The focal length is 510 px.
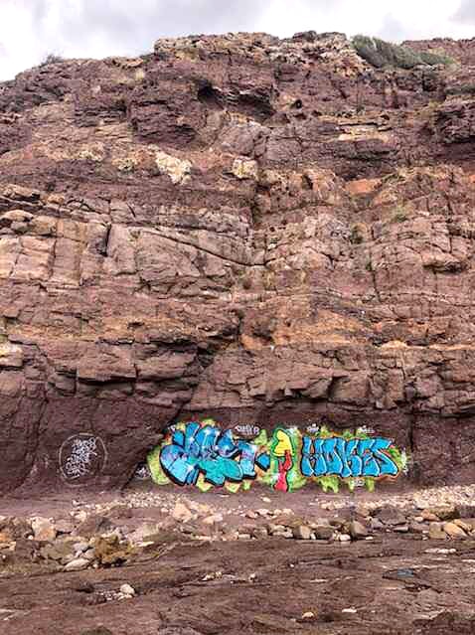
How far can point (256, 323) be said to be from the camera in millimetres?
20641

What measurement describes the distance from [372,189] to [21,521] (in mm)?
22138

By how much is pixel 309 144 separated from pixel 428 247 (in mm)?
10055

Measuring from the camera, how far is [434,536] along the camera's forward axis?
1351 cm

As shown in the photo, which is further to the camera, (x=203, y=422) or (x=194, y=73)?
(x=194, y=73)

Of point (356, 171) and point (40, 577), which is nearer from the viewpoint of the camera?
point (40, 577)

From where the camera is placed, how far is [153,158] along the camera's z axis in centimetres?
2545

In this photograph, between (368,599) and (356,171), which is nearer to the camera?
(368,599)

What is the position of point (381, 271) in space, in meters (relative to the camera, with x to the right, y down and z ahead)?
(6.26, -1.99, 22.03)

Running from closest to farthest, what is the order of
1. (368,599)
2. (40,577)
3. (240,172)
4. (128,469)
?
(368,599) → (40,577) → (128,469) → (240,172)

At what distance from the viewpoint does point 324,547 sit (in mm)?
12461

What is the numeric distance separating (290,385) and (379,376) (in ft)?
11.4

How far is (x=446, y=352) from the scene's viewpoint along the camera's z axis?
766 inches

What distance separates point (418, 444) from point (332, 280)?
24.8 ft

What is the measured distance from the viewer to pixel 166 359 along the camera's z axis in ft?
61.4

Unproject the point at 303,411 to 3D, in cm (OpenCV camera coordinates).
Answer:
(247, 353, 1891)

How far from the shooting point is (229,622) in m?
6.85

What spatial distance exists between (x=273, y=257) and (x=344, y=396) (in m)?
7.64

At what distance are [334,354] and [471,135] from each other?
15519 mm

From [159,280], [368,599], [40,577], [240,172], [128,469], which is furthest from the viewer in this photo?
[240,172]

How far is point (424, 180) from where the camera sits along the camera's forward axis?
989 inches

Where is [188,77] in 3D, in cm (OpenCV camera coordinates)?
(-281, -1373, 2888)

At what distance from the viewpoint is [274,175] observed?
86.7 feet
